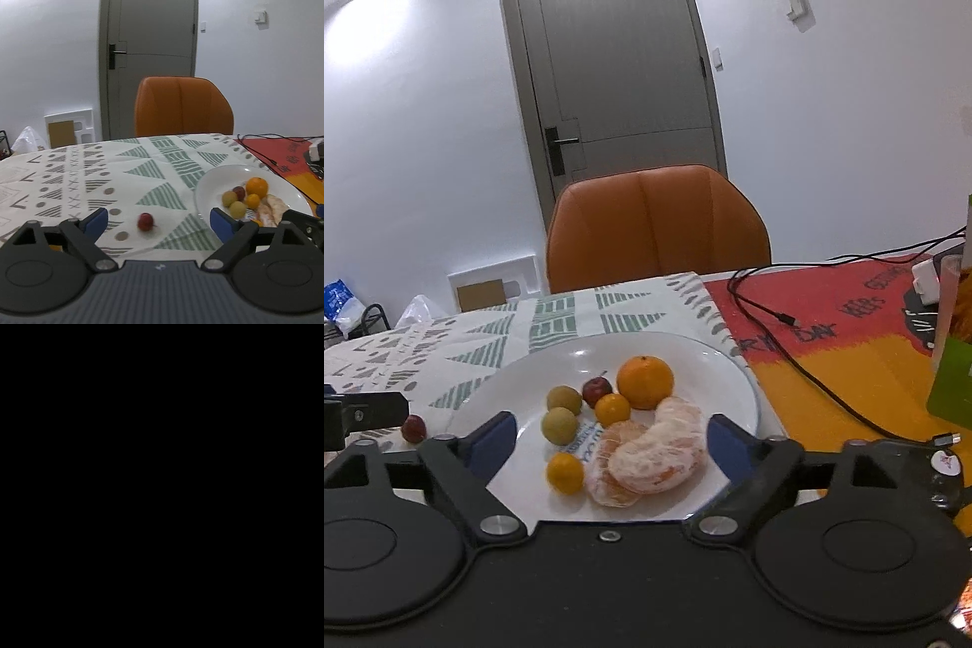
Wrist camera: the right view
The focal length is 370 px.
Can you tell whether the big orange at column 644, row 380 is broader than 2 centimetres? Return JSON.

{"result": true}

Say which is nearer to the lens: the red mat at column 848, row 319 or the big orange at column 644, row 380. Return JSON.

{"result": "big orange"}

What is the distance between the camera and the red fruit at column 596, row 390 in centimeters? Roughly is fine. Return JSON.

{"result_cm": 28}

